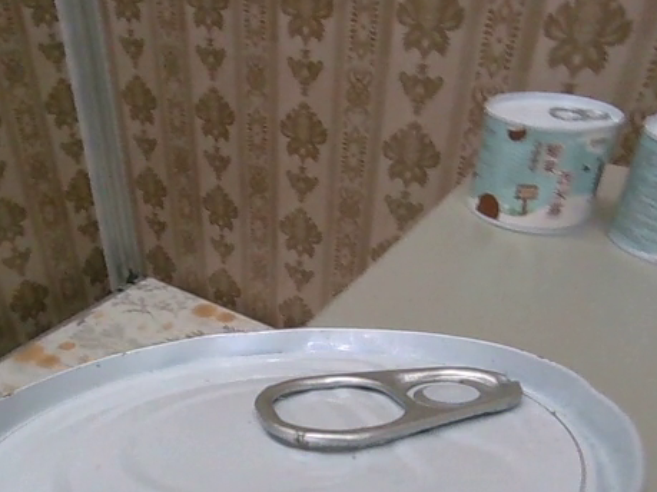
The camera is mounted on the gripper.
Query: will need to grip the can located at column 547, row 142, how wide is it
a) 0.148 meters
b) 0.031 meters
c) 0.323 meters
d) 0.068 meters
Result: d
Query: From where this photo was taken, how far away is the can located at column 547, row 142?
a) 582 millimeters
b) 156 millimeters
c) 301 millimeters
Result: c
